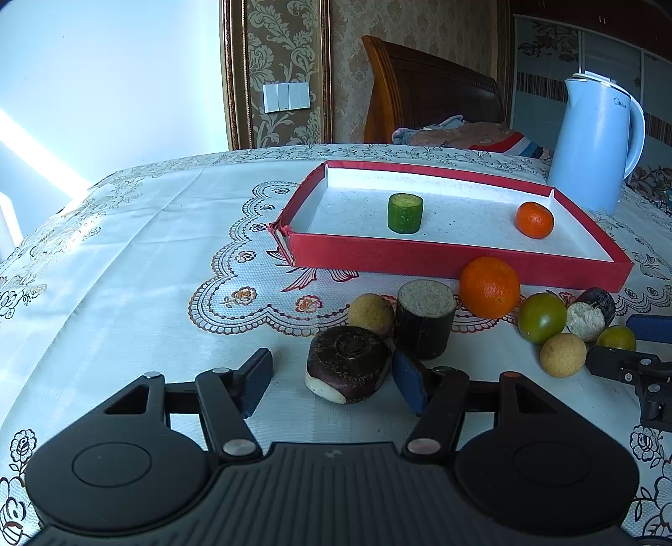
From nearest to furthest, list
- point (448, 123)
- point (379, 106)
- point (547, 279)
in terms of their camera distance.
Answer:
point (547, 279) < point (379, 106) < point (448, 123)

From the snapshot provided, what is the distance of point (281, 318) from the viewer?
199 mm

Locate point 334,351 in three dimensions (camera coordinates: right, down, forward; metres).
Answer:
(0.001, 0.035, 0.149)

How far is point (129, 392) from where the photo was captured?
3.08 inches

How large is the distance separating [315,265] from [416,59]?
1.455 meters

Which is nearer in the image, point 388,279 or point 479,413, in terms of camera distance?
point 479,413

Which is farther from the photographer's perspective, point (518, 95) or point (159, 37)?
point (518, 95)

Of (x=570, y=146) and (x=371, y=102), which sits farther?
(x=371, y=102)

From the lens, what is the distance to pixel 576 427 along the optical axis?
5.4 cm

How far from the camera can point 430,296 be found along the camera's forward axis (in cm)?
16.5

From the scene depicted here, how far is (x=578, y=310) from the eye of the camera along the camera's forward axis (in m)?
0.165

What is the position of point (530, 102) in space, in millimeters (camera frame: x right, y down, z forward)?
(2237, -1997, 2601)

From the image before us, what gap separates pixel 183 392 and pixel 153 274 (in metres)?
0.184

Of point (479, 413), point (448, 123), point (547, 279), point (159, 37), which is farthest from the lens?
point (448, 123)

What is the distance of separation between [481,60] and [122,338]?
276.3cm

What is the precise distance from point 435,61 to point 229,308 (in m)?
1.729

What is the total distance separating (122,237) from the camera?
0.296 m

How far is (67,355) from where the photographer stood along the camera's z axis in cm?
15.9

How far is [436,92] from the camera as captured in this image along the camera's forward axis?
52.39 inches

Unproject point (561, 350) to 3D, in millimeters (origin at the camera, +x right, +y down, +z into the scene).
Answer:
(132, 41, 143)

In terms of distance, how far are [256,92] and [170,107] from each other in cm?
25.1

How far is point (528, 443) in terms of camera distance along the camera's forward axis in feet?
0.176

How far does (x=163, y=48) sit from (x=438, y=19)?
1552 mm
